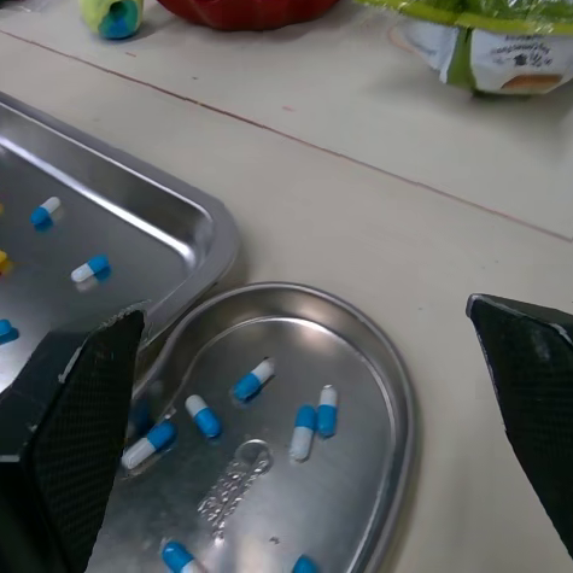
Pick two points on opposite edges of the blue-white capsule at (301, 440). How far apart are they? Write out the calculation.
Physical size ≈ 2.2 cm
Edges: (297, 461), (309, 405)
Apparent size = √((309 - 297)² + (461 - 405)²) = 57 px
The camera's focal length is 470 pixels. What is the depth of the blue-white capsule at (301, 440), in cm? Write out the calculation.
Distance from the camera = focal length × physical size / apparent size = 470 × 2.2 / 57 = 18.1 cm
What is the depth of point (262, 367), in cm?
20.6
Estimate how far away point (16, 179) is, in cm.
31.9
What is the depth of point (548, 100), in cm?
34.4
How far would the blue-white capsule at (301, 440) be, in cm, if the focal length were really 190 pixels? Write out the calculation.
Distance from the camera = focal length × physical size / apparent size = 190 × 2.2 / 57 = 7.3 cm
